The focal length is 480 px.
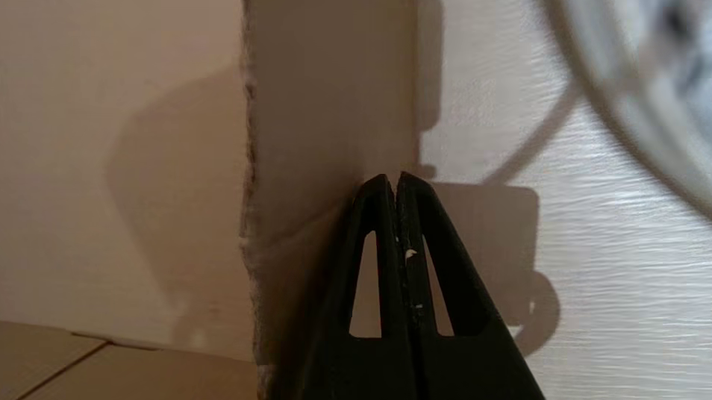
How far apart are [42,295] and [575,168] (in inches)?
10.98

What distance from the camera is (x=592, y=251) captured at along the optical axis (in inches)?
7.18

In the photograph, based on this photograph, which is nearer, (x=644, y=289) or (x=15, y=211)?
(x=644, y=289)

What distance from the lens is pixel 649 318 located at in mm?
182

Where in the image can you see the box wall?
(330, 85)

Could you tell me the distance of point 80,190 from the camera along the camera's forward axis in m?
0.242

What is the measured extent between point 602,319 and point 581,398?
3.6 cm

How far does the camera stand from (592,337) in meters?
0.189

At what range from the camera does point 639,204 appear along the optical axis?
17.4 centimetres

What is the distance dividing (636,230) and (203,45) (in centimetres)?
18.8

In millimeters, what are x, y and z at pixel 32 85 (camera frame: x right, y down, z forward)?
(-160, -56, 235)

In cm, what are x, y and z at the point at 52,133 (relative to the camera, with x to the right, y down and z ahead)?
(-15.2, -3.3, 23.9)

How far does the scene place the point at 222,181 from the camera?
0.721 feet

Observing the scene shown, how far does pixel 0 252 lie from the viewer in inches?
10.50

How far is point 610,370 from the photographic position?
7.46 inches

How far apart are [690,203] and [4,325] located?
1.126ft
